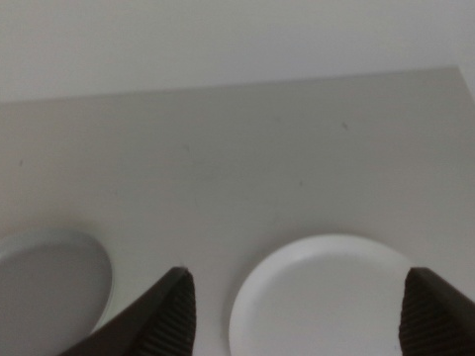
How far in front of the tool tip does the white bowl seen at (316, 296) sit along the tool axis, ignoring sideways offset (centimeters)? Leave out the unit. 24.5
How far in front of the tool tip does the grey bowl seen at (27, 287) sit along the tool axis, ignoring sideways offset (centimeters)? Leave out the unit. 28.1
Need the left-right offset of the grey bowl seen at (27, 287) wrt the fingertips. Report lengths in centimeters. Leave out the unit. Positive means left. 25.4
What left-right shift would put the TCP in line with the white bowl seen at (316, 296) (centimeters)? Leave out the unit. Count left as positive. -3.2
